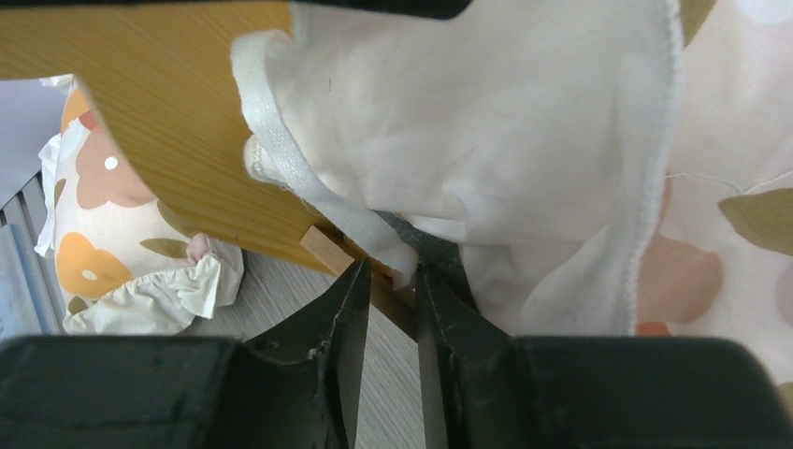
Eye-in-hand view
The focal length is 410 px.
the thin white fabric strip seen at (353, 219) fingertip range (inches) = 1.6
